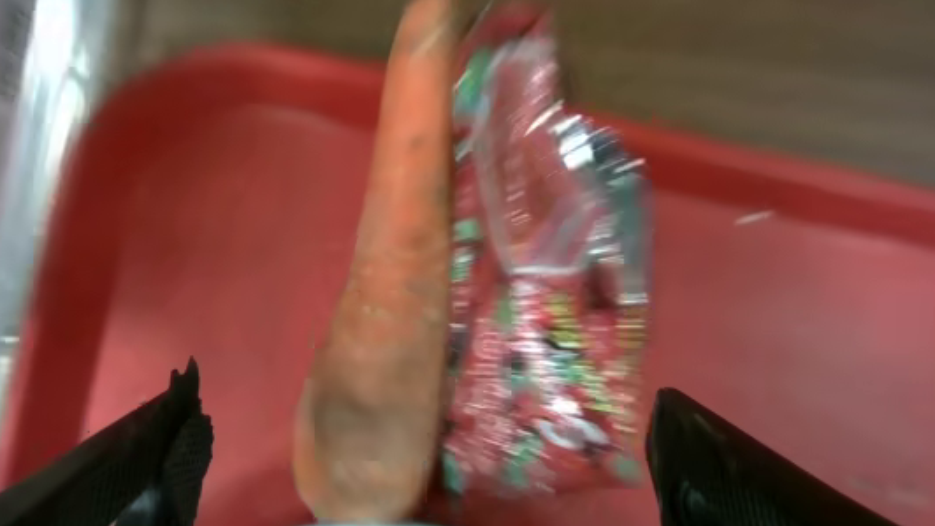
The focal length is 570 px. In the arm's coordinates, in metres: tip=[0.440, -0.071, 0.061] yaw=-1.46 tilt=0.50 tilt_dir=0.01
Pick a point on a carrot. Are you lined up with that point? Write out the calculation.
Carrot: at (369, 405)
Going straight down, the gripper lands at: (414, 366)
Error right in the image ≈ -0.010 m
Error up in the image ≈ -0.009 m
Image right, in the arm's axes = (cos(yaw), sin(yaw)) = (cos(-1.46), sin(-1.46)) = (0.111, -0.994)
Image up, in the arm's axes = (-sin(yaw), cos(yaw)) = (0.994, 0.111)
Move = error right × image right + error up × image up = -0.010 × (0.111, -0.994) + (-0.009) × (0.994, 0.111) = (-0.010, 0.009) m
Target = tip + move = (0.440, -0.071) + (-0.010, 0.009) = (0.430, -0.062) m
Distance to move = √((-0.010)² + 0.009²) = 0.013 m
Lined up (within 0.02 m)? 0.013 < 0.02, so yes
